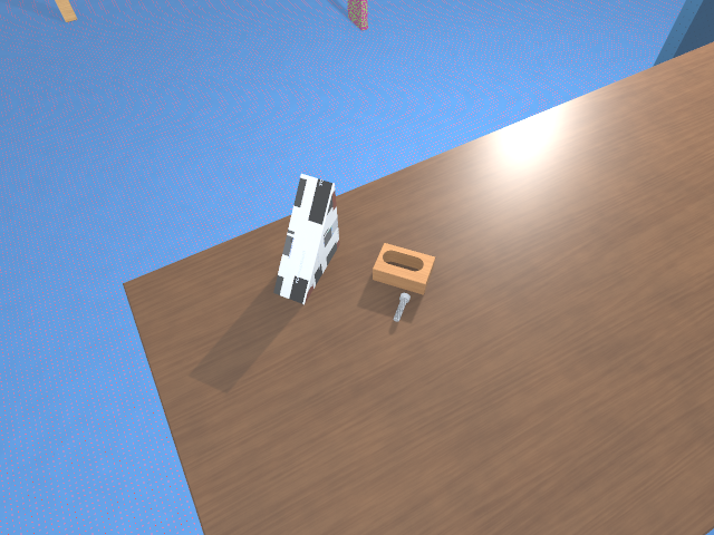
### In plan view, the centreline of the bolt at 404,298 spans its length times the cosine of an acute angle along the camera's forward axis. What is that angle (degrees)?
23

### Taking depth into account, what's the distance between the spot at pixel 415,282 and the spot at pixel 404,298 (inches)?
0.9

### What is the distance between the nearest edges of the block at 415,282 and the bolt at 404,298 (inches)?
0.5

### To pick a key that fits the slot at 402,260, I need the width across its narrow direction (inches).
0.9

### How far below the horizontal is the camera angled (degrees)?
54

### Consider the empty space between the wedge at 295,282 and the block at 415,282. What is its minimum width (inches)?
2.5

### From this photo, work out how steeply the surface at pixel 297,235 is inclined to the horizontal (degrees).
48

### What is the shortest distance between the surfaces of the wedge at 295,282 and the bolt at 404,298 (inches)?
4.3

